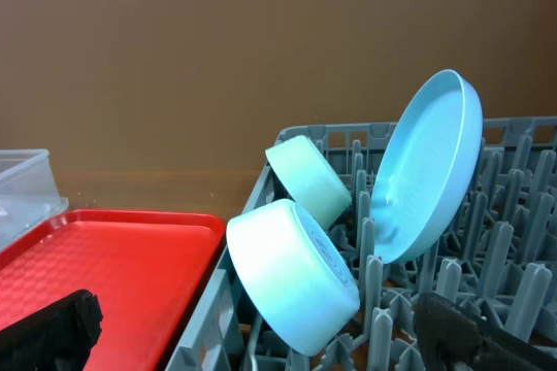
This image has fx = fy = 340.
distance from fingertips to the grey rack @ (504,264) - 31.2 cm
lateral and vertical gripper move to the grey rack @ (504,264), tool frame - right 22.7 cm; down 12.2 cm
